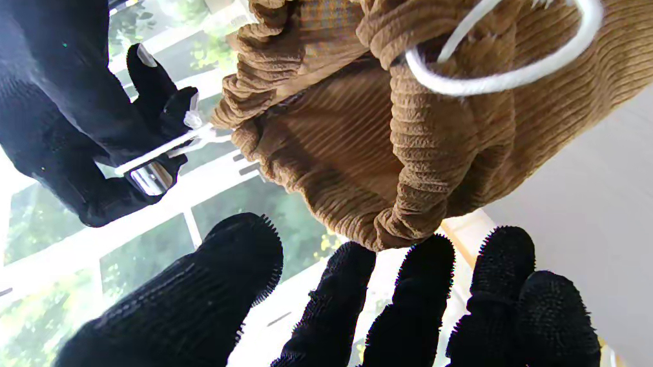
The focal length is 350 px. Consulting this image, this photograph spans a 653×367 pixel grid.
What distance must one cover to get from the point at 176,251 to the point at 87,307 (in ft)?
0.478

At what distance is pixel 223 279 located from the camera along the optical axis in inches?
2.73

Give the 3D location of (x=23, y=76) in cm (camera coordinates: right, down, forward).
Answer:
(-12.1, -4.3, 15.3)

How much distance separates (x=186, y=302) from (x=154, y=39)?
3.331 feet

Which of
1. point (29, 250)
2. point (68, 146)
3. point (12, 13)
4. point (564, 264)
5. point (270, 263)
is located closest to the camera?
point (270, 263)

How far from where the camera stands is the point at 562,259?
392mm

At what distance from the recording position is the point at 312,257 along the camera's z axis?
21.12 inches

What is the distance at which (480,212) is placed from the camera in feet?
1.726

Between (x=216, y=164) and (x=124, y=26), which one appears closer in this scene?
(x=216, y=164)

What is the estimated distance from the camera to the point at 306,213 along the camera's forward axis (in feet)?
1.888

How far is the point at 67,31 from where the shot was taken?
153mm

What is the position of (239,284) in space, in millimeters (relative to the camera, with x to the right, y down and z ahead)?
(-17, 20, 71)

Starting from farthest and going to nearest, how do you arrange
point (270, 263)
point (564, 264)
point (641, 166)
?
1. point (564, 264)
2. point (641, 166)
3. point (270, 263)

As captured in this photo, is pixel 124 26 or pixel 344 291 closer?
pixel 344 291

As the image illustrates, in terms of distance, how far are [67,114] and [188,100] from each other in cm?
5.5

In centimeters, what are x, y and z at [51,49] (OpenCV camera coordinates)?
(-10.5, -5.1, 14.7)

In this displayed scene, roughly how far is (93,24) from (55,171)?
7.1 cm

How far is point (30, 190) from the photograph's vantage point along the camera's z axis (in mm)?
702

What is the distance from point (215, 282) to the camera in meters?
0.068

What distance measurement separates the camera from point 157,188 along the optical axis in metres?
0.177

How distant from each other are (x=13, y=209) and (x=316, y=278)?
59.0 centimetres

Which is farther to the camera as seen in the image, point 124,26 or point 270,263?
point 124,26

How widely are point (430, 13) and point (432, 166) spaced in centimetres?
2.9
